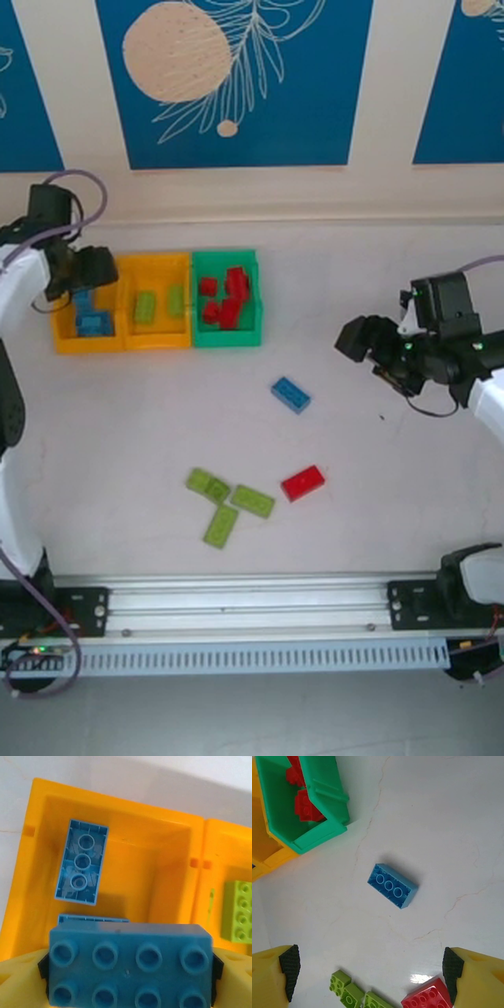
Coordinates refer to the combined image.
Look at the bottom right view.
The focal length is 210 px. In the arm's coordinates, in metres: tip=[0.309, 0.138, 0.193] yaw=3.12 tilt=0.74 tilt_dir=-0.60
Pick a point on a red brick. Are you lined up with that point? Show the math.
Red brick: pixel (427, 998)
Going straight down, the gripper lands at: (466, 901)
Gap right in the picture ~ -0.035 m
Gap up in the picture ~ -0.125 m
Picture right, in the arm's axes = (cos(yaw), sin(yaw)) = (cos(3.12), sin(3.12)) = (-1.000, 0.022)
Picture up, in the arm's axes = (-sin(yaw), cos(yaw)) = (-0.022, -1.000)
Move = gap right * picture right + gap up * picture up = -0.035 * (-1.000, 0.022) + (-0.125) * (-0.022, -1.000) = (0.038, 0.124) m
Target = tip + move = (0.309, 0.138) + (0.038, 0.124) = (0.347, 0.262) m
Distance to move = sqrt(0.038**2 + 0.124**2) = 0.130 m
Lined up (within 0.02 m)? 0.130 >= 0.02, so no
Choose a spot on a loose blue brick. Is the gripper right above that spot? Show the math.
Loose blue brick: pixel (393, 886)
Going straight down, the gripper lands at: (466, 901)
Gap right in the picture ~ -0.084 m
Gap up in the picture ~ 0.013 m
Picture right, in the arm's axes = (cos(yaw), sin(yaw)) = (cos(3.12), sin(3.12)) = (-1.000, 0.022)
Picture up, in the arm's axes = (-sin(yaw), cos(yaw)) = (-0.022, -1.000)
Move = gap right * picture right + gap up * picture up = -0.084 * (-1.000, 0.022) + 0.013 * (-0.022, -1.000) = (0.084, -0.015) m
Target = tip + move = (0.309, 0.138) + (0.084, -0.015) = (0.393, 0.123) m
Distance to move = sqrt(0.084**2 + (-0.015)**2) = 0.085 m
Lined up (within 0.02 m)? 0.085 >= 0.02, so no
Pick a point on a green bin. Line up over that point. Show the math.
Green bin: pixel (330, 803)
Going straight down, the gripper lands at: (466, 901)
Gap right in the picture ~ -0.177 m
Gap up in the picture ~ 0.128 m
Picture right, in the arm's axes = (cos(yaw), sin(yaw)) = (cos(3.12), sin(3.12)) = (-1.000, 0.022)
Picture up, in the arm's axes = (-sin(yaw), cos(yaw)) = (-0.022, -1.000)
Move = gap right * picture right + gap up * picture up = -0.177 * (-1.000, 0.022) + 0.128 * (-0.022, -1.000) = (0.174, -0.132) m
Target = tip + move = (0.309, 0.138) + (0.174, -0.132) = (0.483, 0.006) m
Distance to move = sqrt(0.174**2 + (-0.132)**2) = 0.218 m
Already lined up (within 0.02 m)? 0.218 >= 0.02, so no
